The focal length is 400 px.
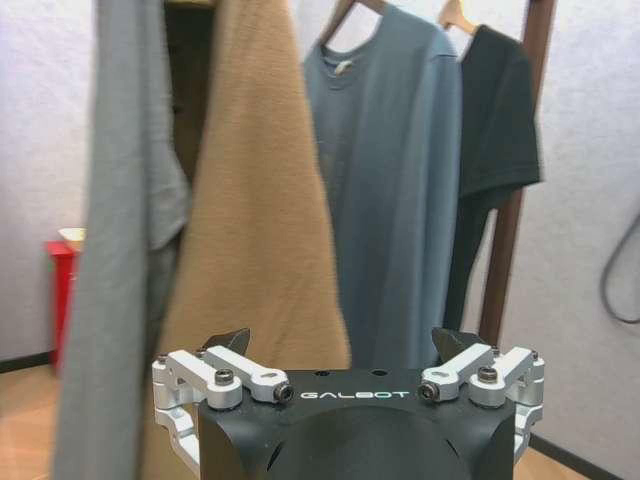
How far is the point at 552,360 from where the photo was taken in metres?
1.206

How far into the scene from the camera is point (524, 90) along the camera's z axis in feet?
1.941
